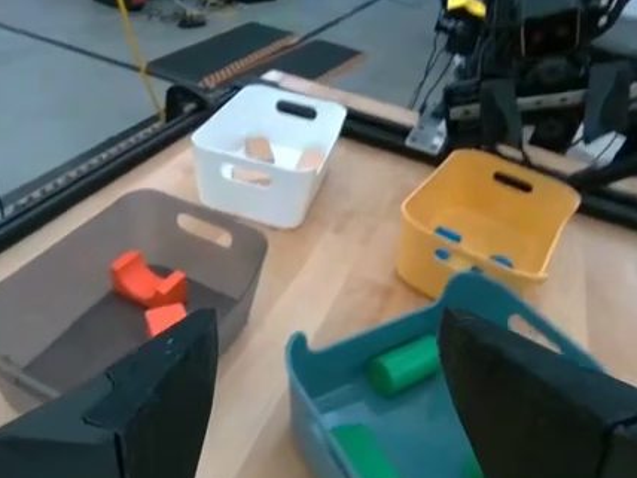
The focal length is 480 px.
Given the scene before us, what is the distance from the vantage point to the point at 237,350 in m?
0.40

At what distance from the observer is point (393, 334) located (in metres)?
0.39

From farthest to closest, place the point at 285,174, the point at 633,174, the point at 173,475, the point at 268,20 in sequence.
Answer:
1. the point at 268,20
2. the point at 633,174
3. the point at 285,174
4. the point at 173,475

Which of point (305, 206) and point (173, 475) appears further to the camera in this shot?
point (305, 206)

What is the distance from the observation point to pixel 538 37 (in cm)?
42.3

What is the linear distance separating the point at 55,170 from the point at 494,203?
1905 mm

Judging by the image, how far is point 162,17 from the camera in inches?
143.87

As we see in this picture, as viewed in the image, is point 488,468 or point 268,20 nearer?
point 488,468

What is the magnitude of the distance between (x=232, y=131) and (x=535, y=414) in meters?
0.57

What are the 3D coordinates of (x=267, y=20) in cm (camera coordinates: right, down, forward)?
(-42.0, -176.3, 388.0)

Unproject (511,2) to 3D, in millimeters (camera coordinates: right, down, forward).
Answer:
(169, -208, 437)

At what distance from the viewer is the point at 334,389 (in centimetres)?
37.8

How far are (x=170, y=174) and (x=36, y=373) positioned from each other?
0.30 m

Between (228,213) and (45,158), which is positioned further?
(45,158)

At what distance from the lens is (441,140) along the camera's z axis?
2.346ft

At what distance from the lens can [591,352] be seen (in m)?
0.46

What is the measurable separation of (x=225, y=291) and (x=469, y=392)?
1.194ft

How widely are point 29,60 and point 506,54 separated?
3123 mm

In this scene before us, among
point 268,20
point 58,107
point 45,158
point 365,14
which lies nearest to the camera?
point 45,158

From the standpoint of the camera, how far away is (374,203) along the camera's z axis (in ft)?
1.98

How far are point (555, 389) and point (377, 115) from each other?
77.0 centimetres

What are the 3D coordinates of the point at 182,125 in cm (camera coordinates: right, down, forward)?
(-18.7, -15.5, 65.1)

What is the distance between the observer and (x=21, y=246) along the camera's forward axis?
1.447 feet
